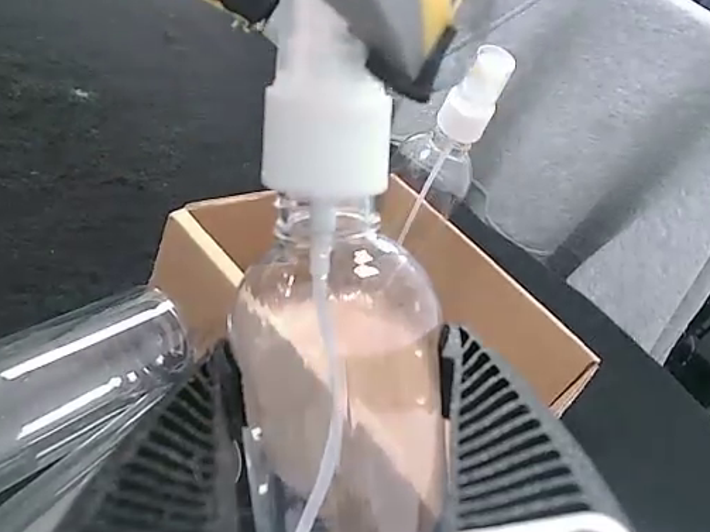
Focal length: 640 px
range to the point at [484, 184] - 605 millimeters
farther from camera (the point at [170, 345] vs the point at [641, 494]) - The point at [641, 494]
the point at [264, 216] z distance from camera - 310 millimeters
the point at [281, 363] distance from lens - 111 millimeters
